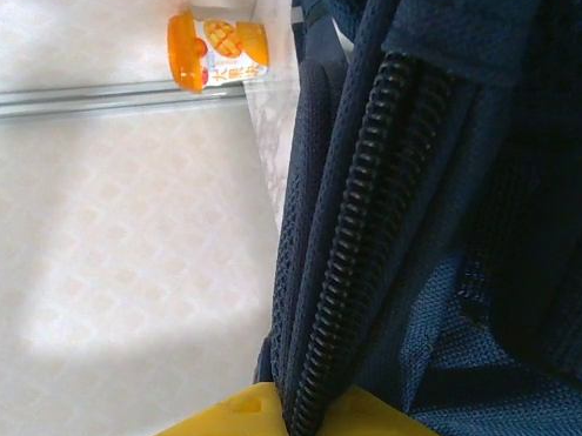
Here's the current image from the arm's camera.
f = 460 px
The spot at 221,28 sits 0.567 m from the camera.
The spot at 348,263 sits 0.065 m from the camera.
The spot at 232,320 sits 0.713 m from the camera.
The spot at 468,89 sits 0.061 m from the camera.
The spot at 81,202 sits 0.689 m from the camera.
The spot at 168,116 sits 0.759 m from the camera.
